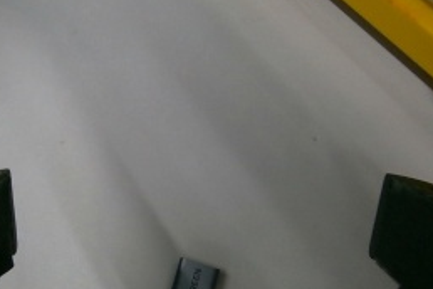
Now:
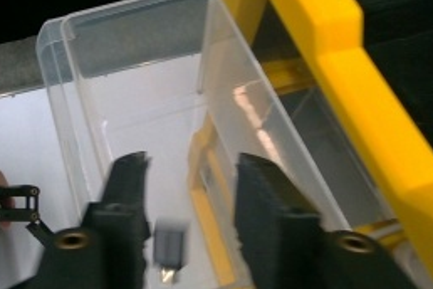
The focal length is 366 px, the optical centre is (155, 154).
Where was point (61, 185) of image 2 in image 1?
out of view
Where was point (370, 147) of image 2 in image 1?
out of view
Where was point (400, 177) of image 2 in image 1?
out of view
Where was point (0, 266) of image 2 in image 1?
out of view
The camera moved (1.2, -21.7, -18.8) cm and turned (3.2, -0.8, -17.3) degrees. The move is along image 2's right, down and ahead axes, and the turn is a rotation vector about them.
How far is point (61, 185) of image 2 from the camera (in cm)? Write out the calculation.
Match in image 1: out of view, so can't triangulate
Depth by eye: about 43.3 cm
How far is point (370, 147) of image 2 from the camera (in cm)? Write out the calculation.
Match in image 1: out of view, so can't triangulate
Depth by eye: about 11.0 cm
